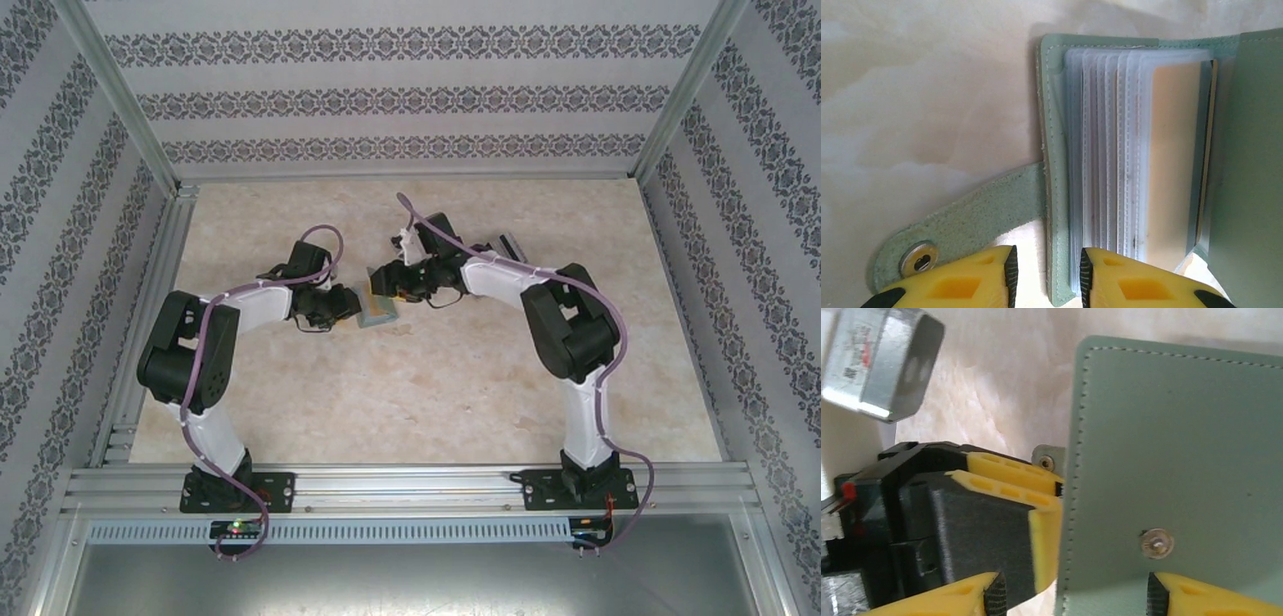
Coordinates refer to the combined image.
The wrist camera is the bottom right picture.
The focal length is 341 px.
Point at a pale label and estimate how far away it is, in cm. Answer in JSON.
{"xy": [861, 352], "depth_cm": 11.5}
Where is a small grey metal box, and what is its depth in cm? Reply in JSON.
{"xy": [881, 354], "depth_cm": 11.6}
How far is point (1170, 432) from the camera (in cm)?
9.2
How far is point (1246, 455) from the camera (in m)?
0.096
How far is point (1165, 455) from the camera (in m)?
0.093
